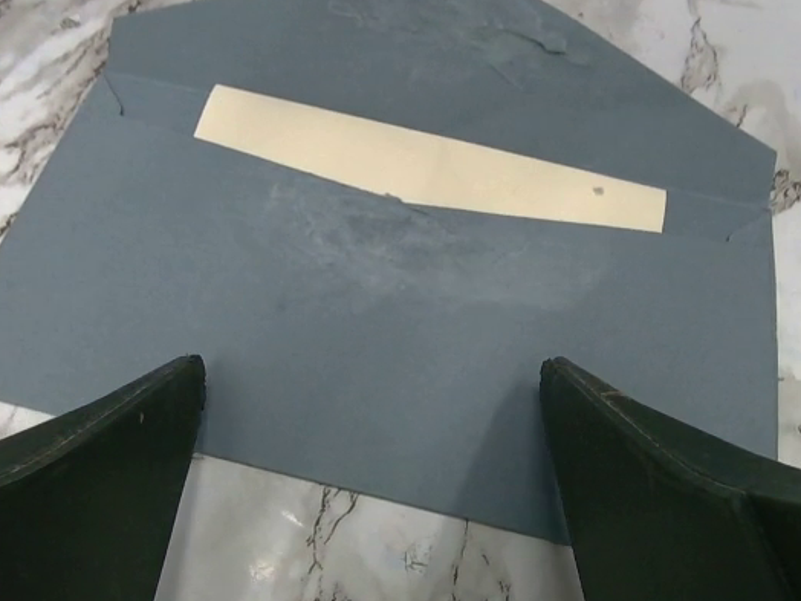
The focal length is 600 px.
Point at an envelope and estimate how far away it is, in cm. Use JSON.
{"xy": [373, 331], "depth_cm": 16.3}
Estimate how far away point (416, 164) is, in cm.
18.3
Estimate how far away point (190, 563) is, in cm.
13.9
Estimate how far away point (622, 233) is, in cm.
17.6
